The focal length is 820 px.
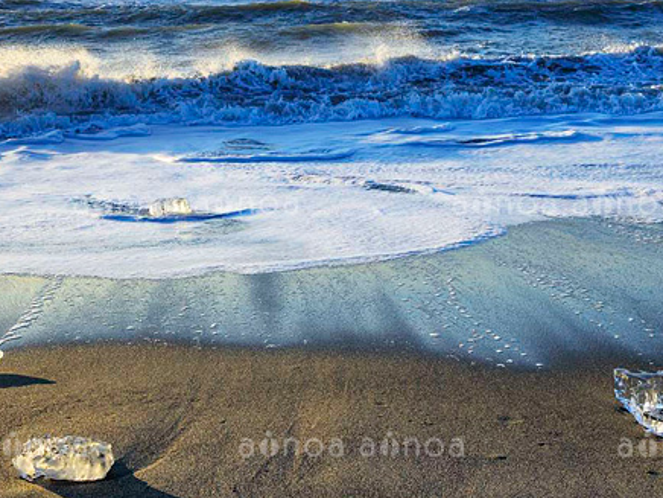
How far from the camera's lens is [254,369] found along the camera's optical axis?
3.20 metres

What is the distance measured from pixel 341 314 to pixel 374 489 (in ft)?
4.88

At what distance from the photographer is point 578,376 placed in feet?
10.1

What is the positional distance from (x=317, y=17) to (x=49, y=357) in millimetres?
17240

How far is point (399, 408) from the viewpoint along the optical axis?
2858 millimetres

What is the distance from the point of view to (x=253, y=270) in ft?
14.4

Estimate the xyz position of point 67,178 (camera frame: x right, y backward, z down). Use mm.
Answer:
(-2223, -7012, -596)

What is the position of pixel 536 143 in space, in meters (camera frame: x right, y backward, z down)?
(2.08, -8.20, -1.06)

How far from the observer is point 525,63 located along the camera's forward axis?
1295 cm

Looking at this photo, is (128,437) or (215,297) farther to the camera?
(215,297)

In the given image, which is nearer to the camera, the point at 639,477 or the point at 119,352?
the point at 639,477

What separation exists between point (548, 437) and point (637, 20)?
18.3 m

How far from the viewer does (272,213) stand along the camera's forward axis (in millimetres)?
5612

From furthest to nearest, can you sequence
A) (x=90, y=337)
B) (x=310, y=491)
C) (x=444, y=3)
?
1. (x=444, y=3)
2. (x=90, y=337)
3. (x=310, y=491)

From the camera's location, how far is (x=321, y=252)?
470 cm

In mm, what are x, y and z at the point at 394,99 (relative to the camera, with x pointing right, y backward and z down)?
(855, -10980, -2017)

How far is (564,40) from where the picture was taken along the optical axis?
52.4 feet

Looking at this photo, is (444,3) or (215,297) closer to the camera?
(215,297)

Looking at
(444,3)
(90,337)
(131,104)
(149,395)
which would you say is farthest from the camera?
(444,3)

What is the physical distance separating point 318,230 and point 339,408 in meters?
2.39

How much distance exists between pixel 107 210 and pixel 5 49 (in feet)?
36.6

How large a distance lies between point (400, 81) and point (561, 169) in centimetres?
602

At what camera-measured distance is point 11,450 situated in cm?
260
